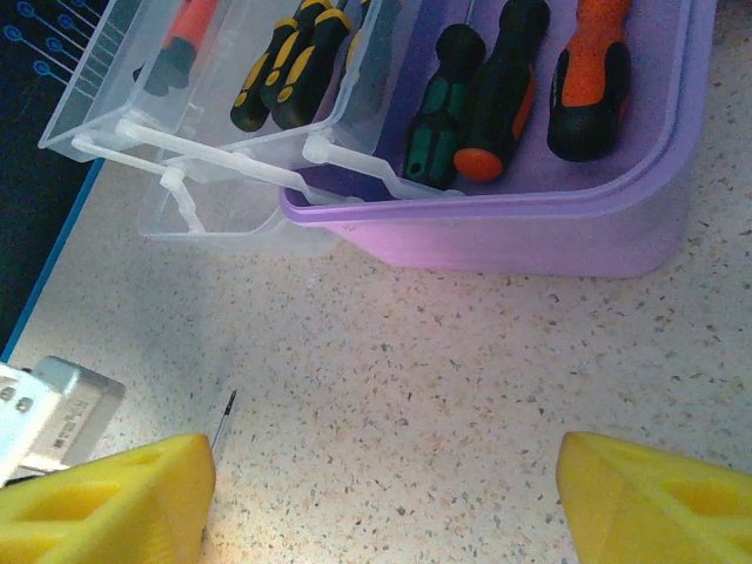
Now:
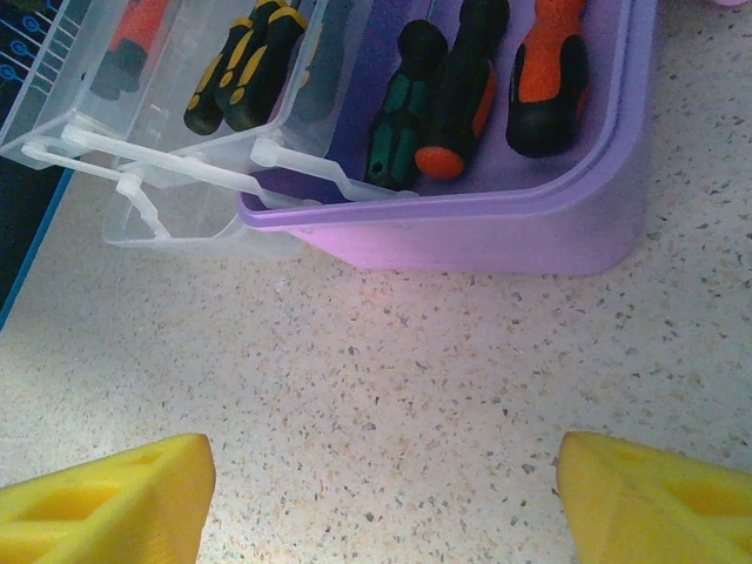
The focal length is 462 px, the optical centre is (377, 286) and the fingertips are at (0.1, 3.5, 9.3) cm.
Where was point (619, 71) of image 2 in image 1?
[678, 77]
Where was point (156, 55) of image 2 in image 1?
[206, 53]
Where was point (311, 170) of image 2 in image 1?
[361, 168]
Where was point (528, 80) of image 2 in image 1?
[571, 85]
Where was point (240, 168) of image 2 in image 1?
[285, 165]
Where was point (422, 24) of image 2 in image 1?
[461, 28]
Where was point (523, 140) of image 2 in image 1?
[565, 144]
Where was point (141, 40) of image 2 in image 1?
[192, 38]
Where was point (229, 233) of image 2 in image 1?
[267, 228]
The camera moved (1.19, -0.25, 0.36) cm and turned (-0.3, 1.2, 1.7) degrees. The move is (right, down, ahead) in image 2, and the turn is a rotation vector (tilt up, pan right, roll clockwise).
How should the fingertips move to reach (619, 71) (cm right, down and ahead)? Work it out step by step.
In image 1: (678, 77)
Lens distortion: small
Without the rotation = (678, 77) rotated by (0.3, -1.2, -1.7) degrees = (659, 68)
Disparity in x = 659 − 619 = 40 px
Pixels from centre = 659 − 377 = 282 px
Depth = (focal length × move right − pixels from centre × move ahead) ÷ disparity = (462 × 1.19 − 282 × 0.36) ÷ 40 = (549.78 − 101.52) ÷ 40 = 448.26 ÷ 40 = 11.2 cm
Right of the camera = (x − centre x) × depth ÷ focal length = (619 − 377) × 11.2 ÷ 462 = 5.9 cm
Down from the camera = (y − centre y) × depth ÷ focal length = (71 − 286) × 11.2 ÷ 462 = -5.2 cm
Offset = (right, down, depth) − fingertips = (5.9, -5.2, 11.2) − (0.1, 3.5, 9.3) = (5.8, -8.7, 1.9) cm
Between the fingers? no
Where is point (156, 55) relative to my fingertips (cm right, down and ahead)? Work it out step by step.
In image 1: (206, 53)
Lens distortion: small
Without the rotation = (206, 53) rotated by (0.3, -1.2, -1.7) degrees = (187, 53)
Disparity in x = 187 − 156 = 31 px
Pixels from centre = 187 − 377 = -190 px
Depth = (focal length × move right − pixels from centre × move ahead) ÷ disparity = (462 × 1.19 − (-190) × 0.36) ÷ 31 = (549.78 − (-68.4)) ÷ 31 = 618.18 ÷ 31 = 19.9 cm
Right of the camera ≈ -9.7 cm
Down from the camera ≈ -10.1 cm
Offset = (right, down, depth) − fingertips = (-9.7, -10.1, 19.9) − (0.1, 3.5, 9.3) = (-9.8, -13.6, 10.6) cm
Between the fingers? no
